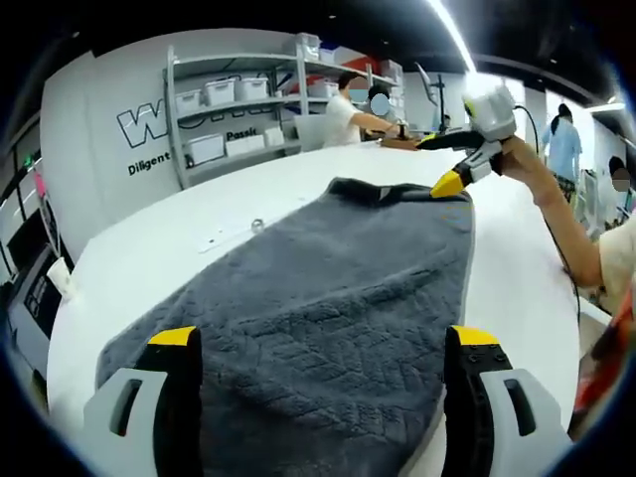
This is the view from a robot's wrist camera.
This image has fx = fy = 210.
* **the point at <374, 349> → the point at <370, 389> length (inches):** 1.5
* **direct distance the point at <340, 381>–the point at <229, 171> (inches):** 105.1
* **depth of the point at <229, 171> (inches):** 92.5
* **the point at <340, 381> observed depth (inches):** 5.4
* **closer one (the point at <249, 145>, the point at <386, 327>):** point at <386, 327>
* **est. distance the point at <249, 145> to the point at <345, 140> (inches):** 52.0
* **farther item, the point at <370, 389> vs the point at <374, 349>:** point at <374, 349>
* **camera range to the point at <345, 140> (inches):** 55.1
